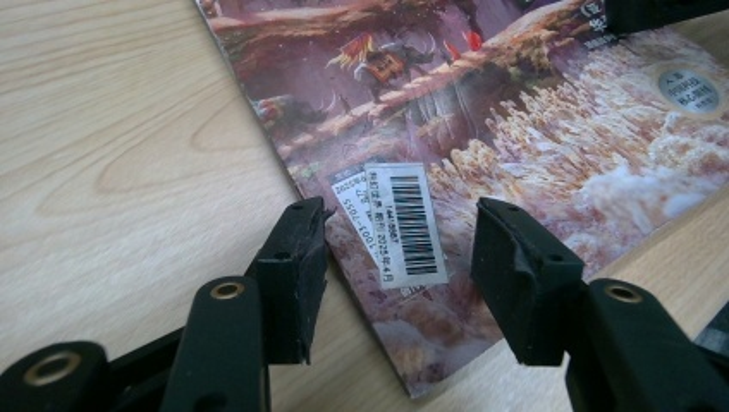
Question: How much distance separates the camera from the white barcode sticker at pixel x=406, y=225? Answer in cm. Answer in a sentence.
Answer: The white barcode sticker at pixel x=406, y=225 lies at roughly 9.9 cm from the camera.

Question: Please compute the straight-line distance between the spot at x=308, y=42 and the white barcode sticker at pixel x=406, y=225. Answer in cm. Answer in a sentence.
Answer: The direct distance between the spot at x=308, y=42 and the white barcode sticker at pixel x=406, y=225 works out to 7.7 cm.

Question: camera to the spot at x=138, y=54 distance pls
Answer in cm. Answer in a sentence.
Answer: Judging by eye, the spot at x=138, y=54 is 13.3 cm from the camera.

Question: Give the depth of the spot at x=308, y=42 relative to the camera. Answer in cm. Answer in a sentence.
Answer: The depth of the spot at x=308, y=42 is 13.1 cm.

